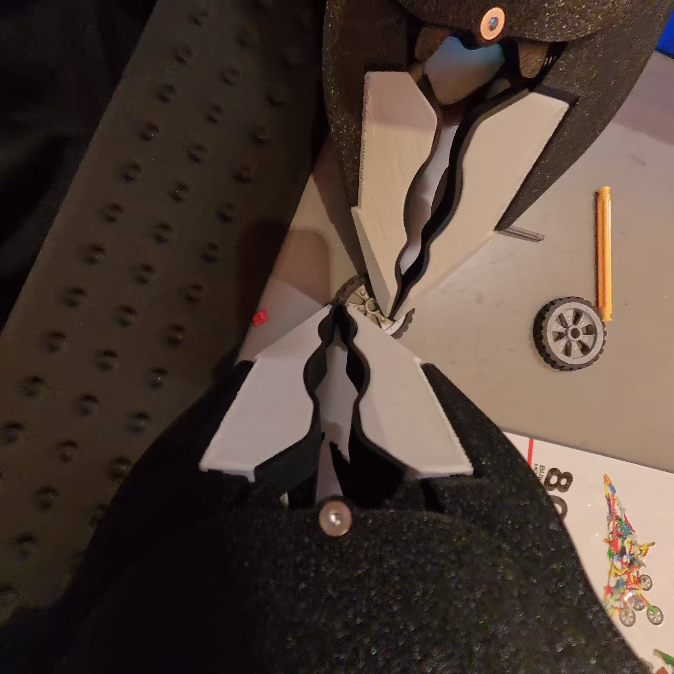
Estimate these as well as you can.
Tell me how much more distant the spot at pixel x=642, y=382 is than the spot at pixel x=329, y=486. (Unit: cm) Roughly is fine. Format: JSON
Answer:
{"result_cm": 3}
Identify the one closer to the camera: the spot at pixel x=254, y=276 or the spot at pixel x=563, y=375. Format: JSON
Answer:
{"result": "spot at pixel x=254, y=276"}
Say the depth of the spot at pixel x=560, y=481. (Unit: cm) Roughly is fine. Format: JSON
Answer:
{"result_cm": 17}
what's the real distance the spot at pixel x=560, y=481 to the spot at pixel x=533, y=429
(Unit: cm) Roughly is fine. Format: JSON
Answer:
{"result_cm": 3}
Work out how far the spot at pixel x=533, y=429 is from the camera's viewpoint. (Unit: cm) Roughly is fine. Format: JSON
Answer:
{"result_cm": 17}
Calculate the distance from the spot at pixel x=642, y=382 to the spot at pixel x=563, y=375. (Unit: cm) Roughly is fine. Format: JSON
Answer:
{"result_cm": 6}
What is the distance between the spot at pixel x=254, y=276 and the spot at pixel x=329, y=486, measured point to point, in cm? Roughly is fine. Format: JSON
Answer:
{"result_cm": 12}
